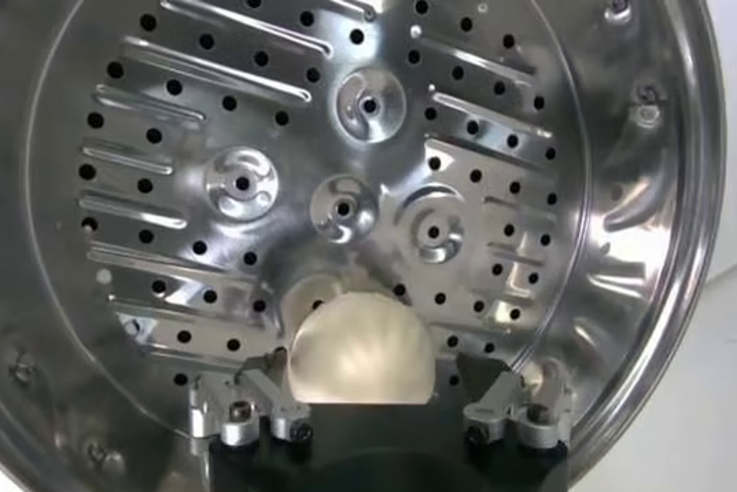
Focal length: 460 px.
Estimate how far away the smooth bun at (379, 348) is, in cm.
24.4
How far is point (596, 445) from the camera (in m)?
0.200
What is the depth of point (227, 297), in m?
0.226
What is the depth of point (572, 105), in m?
0.237
